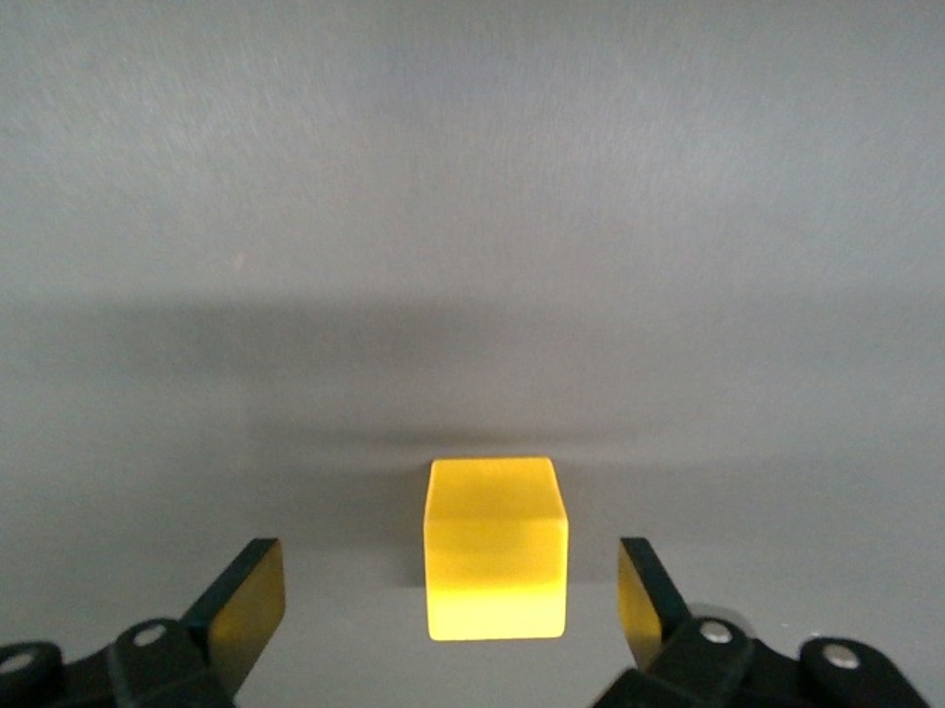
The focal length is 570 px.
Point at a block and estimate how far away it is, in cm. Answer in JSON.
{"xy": [493, 550], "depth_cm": 19.2}
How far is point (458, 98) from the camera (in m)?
0.21
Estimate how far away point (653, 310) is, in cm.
22.8
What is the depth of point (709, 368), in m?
0.23
